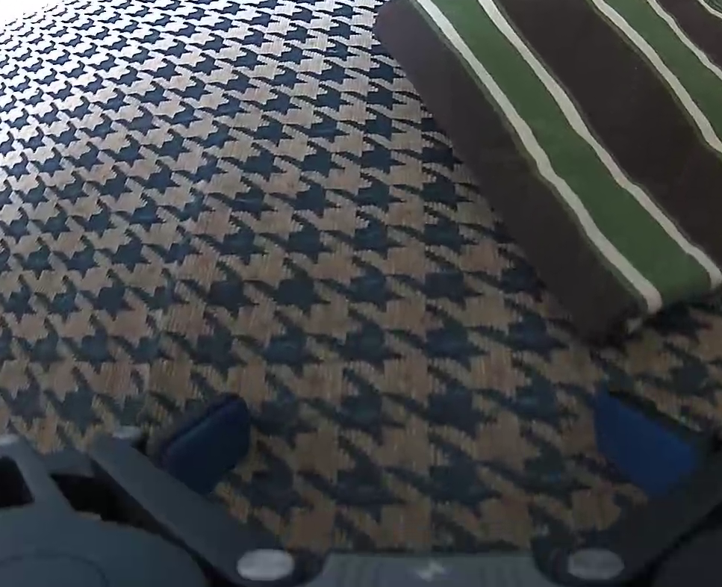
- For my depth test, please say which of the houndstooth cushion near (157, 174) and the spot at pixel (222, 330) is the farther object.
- the houndstooth cushion near (157, 174)
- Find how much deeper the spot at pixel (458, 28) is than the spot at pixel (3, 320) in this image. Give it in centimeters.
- 3.0 centimetres
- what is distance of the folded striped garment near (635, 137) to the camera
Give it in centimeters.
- 18.9 centimetres
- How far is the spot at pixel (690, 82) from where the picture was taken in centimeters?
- 19.1 centimetres
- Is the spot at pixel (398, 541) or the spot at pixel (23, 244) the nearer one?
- the spot at pixel (398, 541)
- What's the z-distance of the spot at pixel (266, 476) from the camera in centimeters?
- 14.5 centimetres
